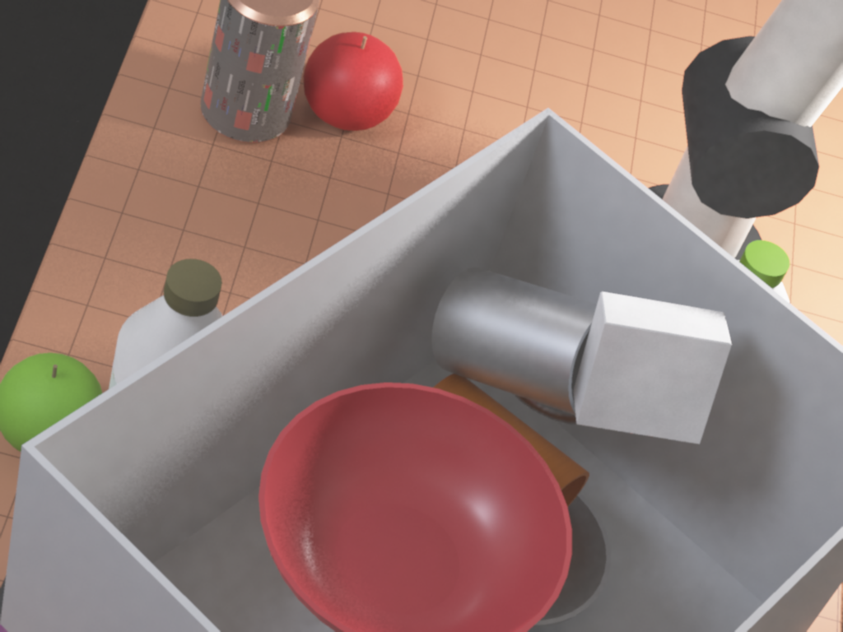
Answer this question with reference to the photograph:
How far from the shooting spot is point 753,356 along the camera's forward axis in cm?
115.9

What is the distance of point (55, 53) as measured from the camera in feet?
8.762

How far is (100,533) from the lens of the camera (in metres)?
0.937

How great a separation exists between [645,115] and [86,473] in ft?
2.168

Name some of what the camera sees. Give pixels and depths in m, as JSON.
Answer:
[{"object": "box", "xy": [651, 368], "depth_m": 1.107}, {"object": "mug", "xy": [514, 339], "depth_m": 1.149}]

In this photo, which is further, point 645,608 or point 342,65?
point 342,65

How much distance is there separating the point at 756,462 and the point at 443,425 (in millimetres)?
223

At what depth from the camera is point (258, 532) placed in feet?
3.964

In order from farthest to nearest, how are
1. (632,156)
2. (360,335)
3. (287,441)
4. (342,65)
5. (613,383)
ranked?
(632,156), (342,65), (360,335), (613,383), (287,441)

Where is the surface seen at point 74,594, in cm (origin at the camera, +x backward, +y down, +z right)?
(-99.0, 13.9, -17.3)

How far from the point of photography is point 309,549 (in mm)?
1046

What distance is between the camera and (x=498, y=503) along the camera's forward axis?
108.1cm

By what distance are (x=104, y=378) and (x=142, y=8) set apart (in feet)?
5.202

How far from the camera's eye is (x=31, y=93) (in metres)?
2.614

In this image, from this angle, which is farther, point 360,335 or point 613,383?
point 360,335

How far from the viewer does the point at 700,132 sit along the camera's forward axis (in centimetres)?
129.7

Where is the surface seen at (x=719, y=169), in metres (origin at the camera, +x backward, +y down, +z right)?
(-1.293, -0.096, 0.194)

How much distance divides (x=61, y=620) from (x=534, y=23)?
72.9cm
